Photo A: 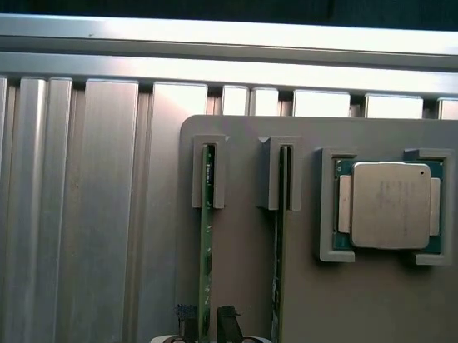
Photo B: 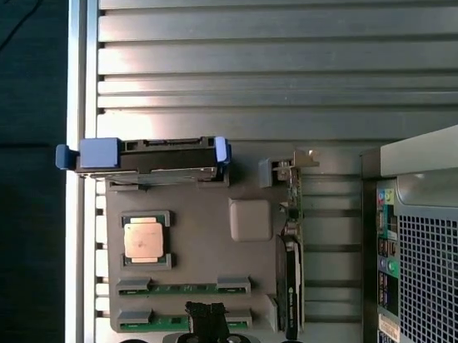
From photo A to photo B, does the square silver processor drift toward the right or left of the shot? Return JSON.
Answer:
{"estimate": "left"}
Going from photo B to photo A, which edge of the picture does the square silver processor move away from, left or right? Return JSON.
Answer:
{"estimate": "left"}
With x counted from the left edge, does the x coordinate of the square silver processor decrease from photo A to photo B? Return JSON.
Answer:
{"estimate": "yes"}
